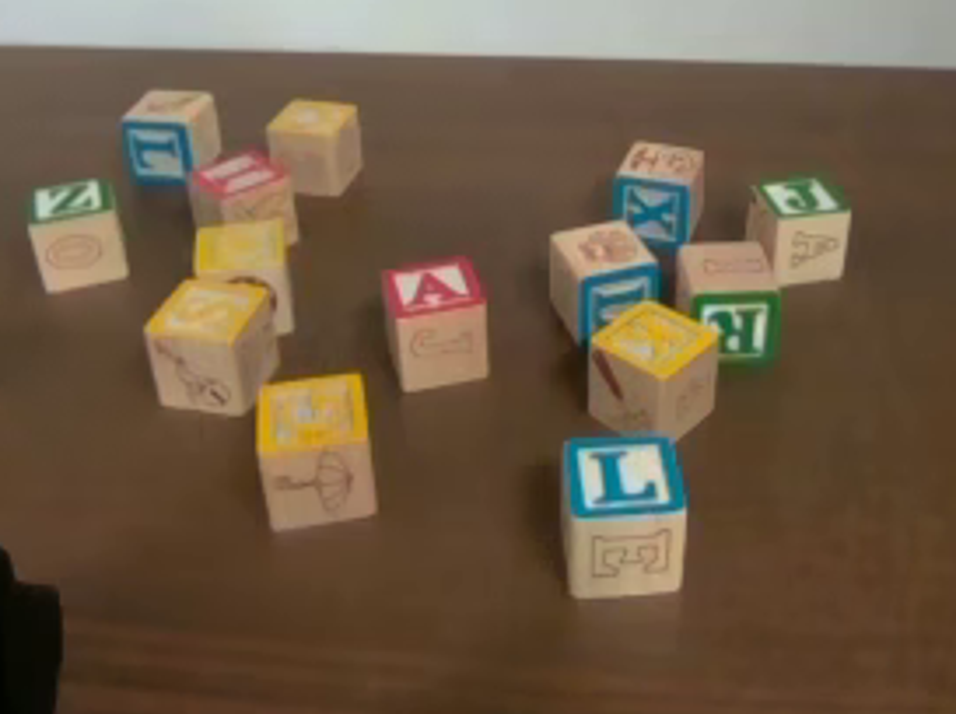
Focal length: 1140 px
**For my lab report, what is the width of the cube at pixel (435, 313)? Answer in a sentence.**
The true width of the cube at pixel (435, 313) is 1.2 in.

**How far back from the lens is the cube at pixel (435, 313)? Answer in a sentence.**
In this image, the depth of the cube at pixel (435, 313) is roughly 14.6 in.

